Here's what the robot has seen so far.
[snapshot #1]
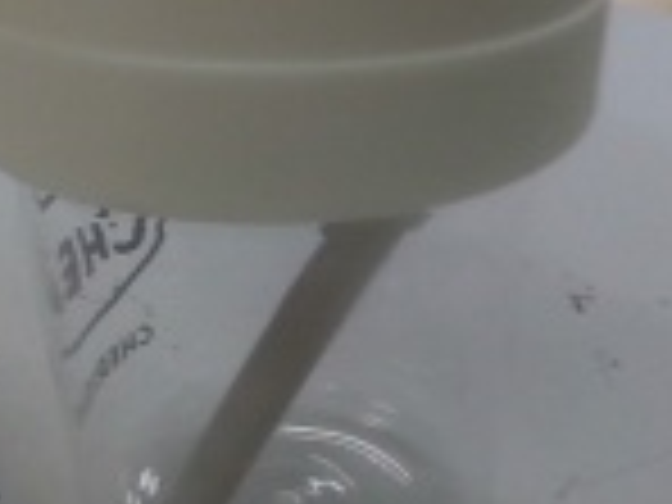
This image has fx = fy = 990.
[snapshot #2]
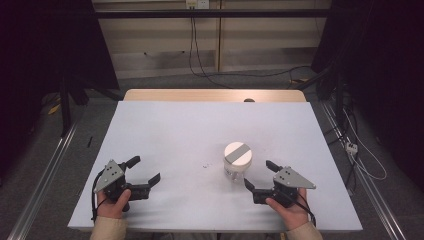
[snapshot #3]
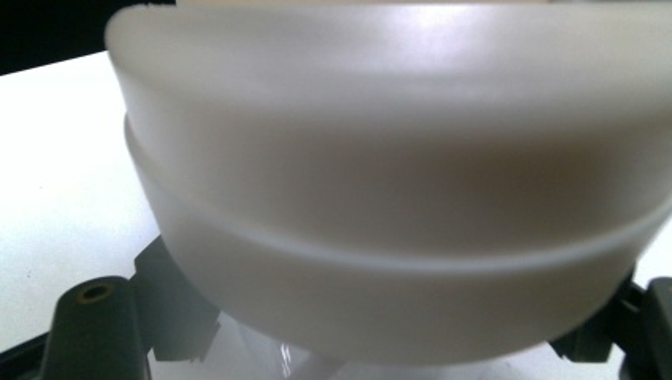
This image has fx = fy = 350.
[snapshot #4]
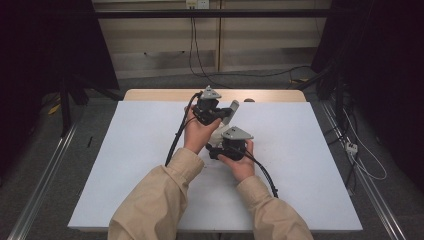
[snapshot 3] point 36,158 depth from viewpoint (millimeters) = 218
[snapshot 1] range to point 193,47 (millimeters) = 92
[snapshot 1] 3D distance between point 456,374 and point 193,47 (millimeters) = 148
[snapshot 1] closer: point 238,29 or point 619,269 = point 238,29
